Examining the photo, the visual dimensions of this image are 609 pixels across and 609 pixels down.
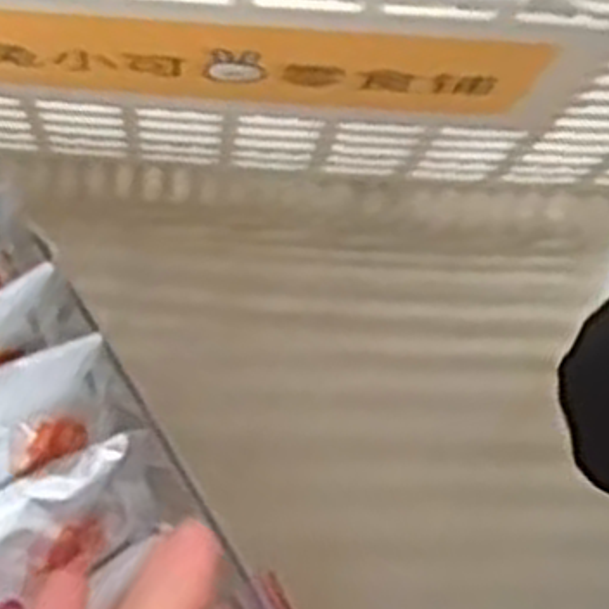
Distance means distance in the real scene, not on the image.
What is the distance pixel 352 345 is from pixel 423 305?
0.105ft

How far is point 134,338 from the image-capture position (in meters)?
0.522

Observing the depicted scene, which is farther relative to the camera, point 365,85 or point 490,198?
point 490,198

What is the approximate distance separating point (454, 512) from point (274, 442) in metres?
0.072

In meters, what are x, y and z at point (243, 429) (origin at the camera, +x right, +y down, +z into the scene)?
(-0.023, 0.047, 0.520)

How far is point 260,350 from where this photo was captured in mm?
530

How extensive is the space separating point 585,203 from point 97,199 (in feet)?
0.625

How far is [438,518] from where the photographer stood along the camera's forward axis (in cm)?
52.2

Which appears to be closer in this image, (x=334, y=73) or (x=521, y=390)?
(x=334, y=73)

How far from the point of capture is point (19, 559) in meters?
0.374

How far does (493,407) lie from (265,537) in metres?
0.101

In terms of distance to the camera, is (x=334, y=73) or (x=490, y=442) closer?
(x=334, y=73)

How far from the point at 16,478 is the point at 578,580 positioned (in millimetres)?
233

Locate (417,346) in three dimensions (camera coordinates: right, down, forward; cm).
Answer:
(4.4, 1.6, 53.6)

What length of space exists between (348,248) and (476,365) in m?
0.067

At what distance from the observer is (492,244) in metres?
0.538

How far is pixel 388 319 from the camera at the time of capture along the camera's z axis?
0.537m

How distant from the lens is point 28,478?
38.5 cm

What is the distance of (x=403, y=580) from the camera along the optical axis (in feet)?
1.689

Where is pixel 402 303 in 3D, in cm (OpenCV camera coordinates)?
(3.8, -0.1, 53.8)

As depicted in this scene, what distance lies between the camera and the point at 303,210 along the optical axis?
1.775 feet
